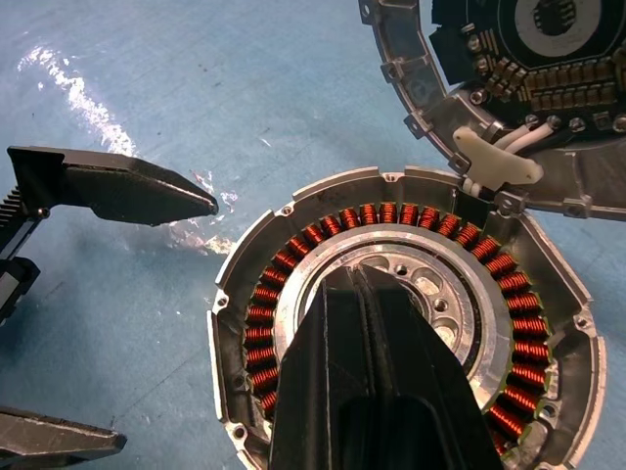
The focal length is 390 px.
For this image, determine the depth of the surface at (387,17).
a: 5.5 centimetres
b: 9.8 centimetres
b
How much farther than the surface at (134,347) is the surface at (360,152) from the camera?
2.2 centimetres.
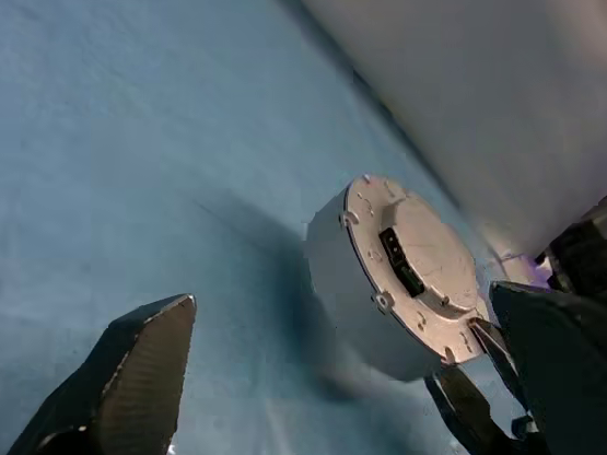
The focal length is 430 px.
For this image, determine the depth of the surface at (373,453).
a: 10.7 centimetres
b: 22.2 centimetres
b
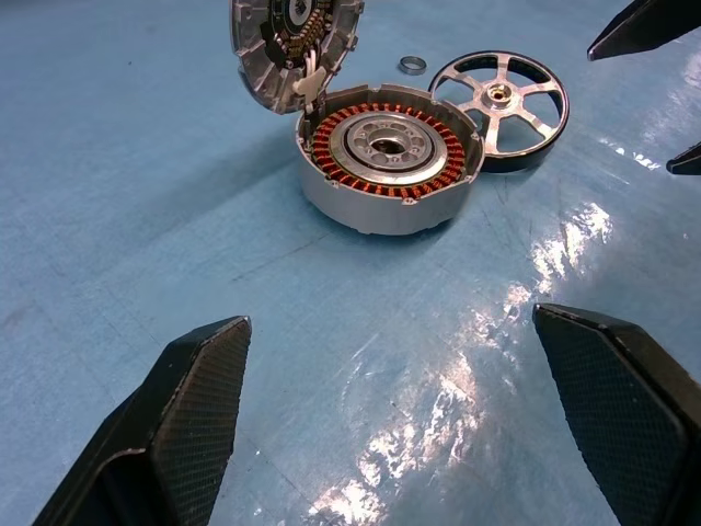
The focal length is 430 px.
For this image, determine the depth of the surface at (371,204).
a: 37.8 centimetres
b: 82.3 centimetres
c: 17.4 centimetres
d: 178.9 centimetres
c
